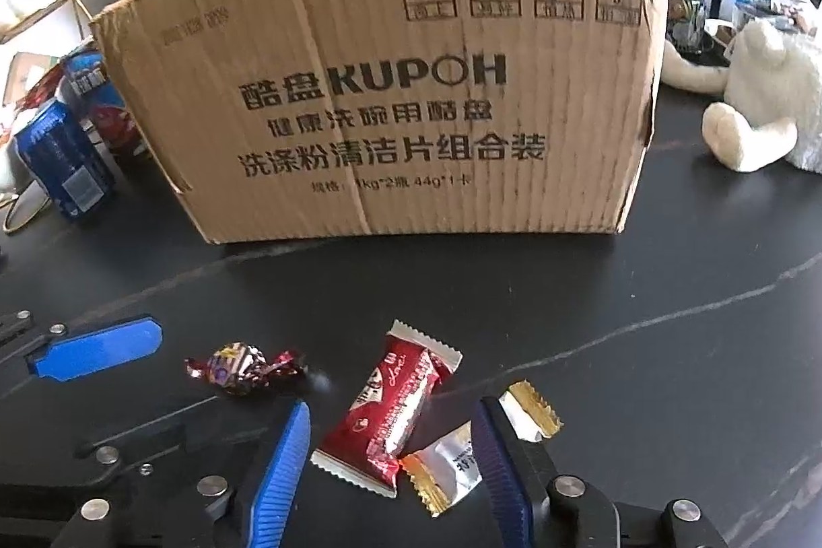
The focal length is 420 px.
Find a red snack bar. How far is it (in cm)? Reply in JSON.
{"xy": [359, 452], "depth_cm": 13.9}
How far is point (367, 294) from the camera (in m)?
0.199
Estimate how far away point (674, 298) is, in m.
0.165
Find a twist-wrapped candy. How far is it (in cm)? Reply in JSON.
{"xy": [240, 367], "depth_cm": 16.7}
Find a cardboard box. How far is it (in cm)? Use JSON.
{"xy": [456, 66], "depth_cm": 13.1}
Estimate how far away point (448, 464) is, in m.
0.139
